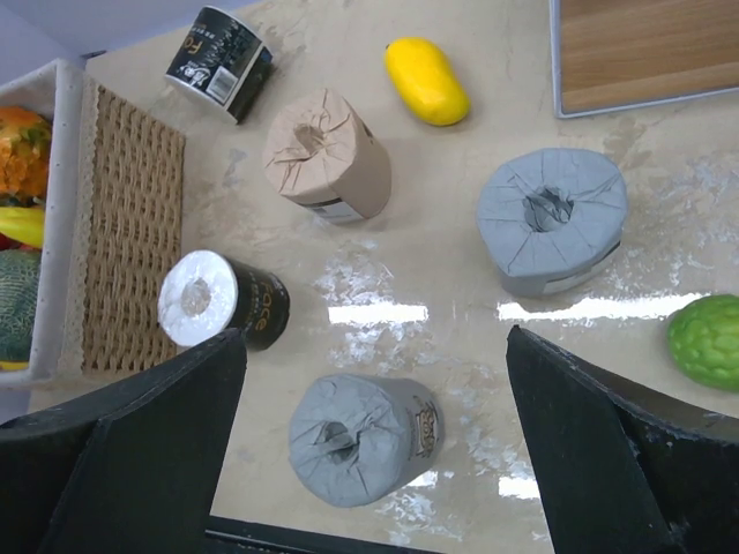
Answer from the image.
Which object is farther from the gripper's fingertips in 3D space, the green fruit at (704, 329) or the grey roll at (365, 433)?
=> the green fruit
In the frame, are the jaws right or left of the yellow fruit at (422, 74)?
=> left
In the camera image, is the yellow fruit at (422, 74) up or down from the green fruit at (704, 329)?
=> up
